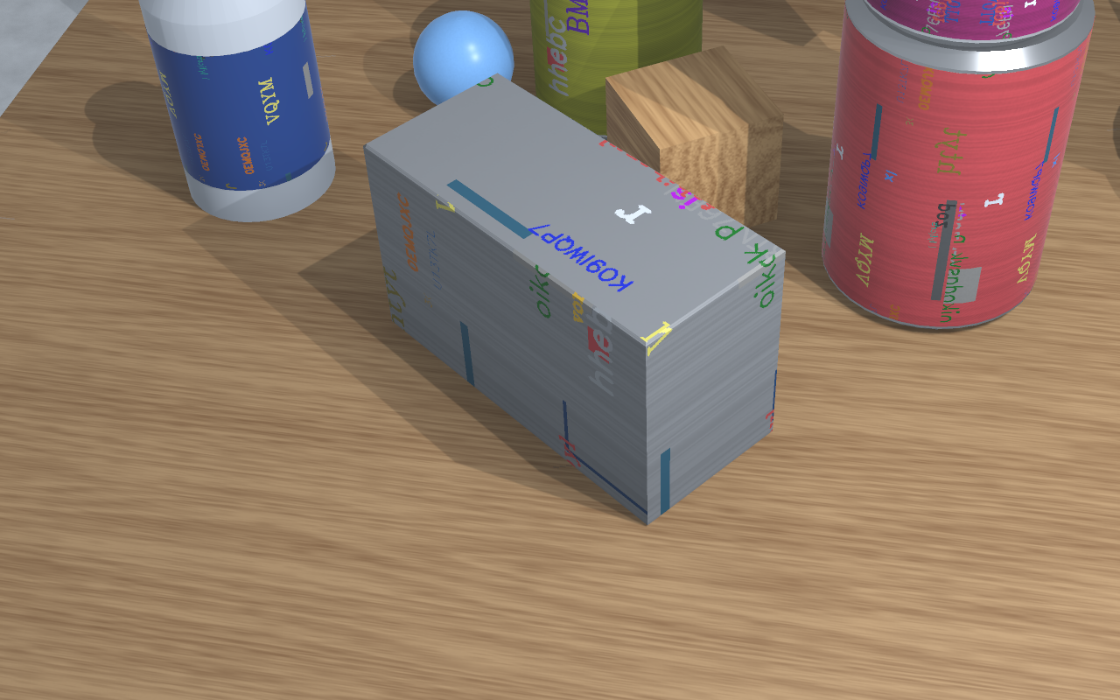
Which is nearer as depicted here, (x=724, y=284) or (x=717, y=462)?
(x=724, y=284)

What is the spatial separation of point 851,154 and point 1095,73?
0.18 metres

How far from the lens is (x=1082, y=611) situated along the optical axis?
44.1 cm

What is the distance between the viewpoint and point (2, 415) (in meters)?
0.52

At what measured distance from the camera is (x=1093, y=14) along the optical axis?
466mm

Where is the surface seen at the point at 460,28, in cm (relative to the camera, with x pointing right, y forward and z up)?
(-3.8, 59.9, 12.3)

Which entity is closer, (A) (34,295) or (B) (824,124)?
(A) (34,295)

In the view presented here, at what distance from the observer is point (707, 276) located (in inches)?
17.12

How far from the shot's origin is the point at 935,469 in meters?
0.48

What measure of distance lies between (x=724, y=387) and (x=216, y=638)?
0.537 feet

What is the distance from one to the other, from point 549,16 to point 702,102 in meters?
0.07

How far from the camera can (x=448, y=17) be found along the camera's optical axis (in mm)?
605

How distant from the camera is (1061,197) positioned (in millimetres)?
571

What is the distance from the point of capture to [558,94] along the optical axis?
600 mm

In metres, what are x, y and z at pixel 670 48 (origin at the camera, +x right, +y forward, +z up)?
(0.041, 0.582, 0.112)

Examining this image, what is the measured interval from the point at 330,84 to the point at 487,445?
0.22m

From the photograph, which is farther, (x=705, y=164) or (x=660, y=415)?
(x=705, y=164)
